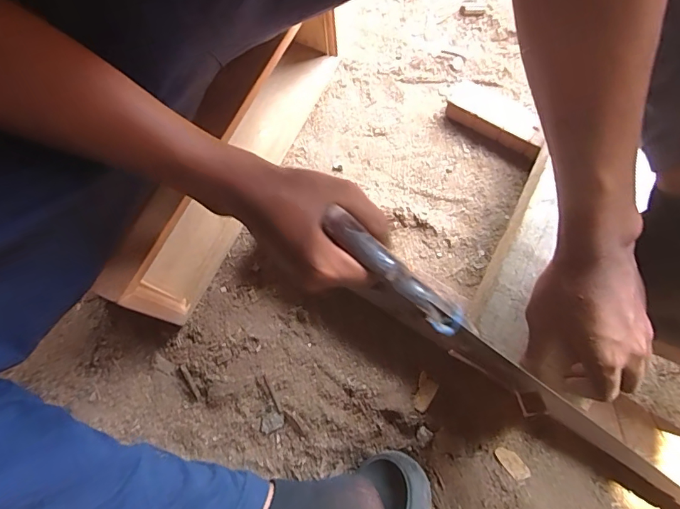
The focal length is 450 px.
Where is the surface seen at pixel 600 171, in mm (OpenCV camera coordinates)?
(152, -49, 261)

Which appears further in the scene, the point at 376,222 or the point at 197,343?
the point at 197,343

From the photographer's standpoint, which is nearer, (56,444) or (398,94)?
(56,444)

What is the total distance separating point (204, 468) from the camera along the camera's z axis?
341 mm

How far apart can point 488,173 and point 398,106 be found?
0.148 m

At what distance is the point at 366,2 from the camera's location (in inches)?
24.72

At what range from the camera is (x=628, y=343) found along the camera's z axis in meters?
0.306

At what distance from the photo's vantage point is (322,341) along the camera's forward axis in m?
0.490

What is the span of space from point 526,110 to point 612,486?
0.433 m

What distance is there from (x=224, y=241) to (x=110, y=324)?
16.1 centimetres

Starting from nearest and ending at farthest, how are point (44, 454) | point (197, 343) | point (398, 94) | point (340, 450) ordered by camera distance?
point (44, 454) < point (340, 450) < point (197, 343) < point (398, 94)

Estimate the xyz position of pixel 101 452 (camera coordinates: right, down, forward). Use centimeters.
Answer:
(-16.3, 13.5, 30.3)

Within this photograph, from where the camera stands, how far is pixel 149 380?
0.492 m

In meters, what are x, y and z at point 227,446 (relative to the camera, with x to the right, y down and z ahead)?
(-0.117, 0.200, 0.464)

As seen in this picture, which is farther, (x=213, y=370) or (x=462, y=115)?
(x=462, y=115)

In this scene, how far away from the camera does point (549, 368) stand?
14.46 inches

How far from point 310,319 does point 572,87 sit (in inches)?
13.44

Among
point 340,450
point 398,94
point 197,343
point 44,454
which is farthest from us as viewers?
point 398,94

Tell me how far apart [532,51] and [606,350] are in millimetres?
201

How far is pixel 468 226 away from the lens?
1.745 feet

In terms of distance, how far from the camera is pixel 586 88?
0.794 ft

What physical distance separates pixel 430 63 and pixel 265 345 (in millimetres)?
433

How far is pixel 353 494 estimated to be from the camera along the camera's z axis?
37.7 centimetres
